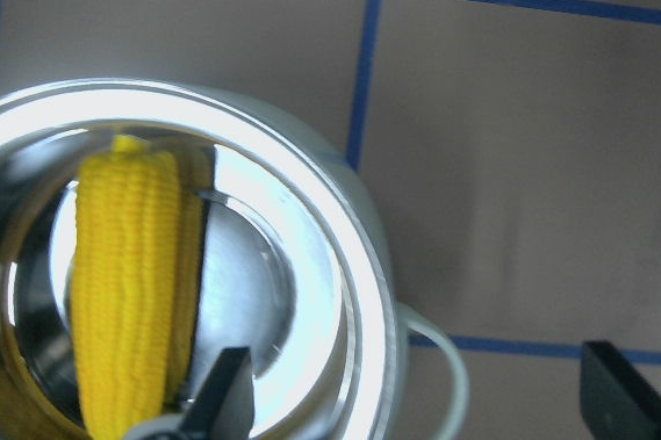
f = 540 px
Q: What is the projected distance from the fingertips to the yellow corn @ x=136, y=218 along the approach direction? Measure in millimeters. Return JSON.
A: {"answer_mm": 109}
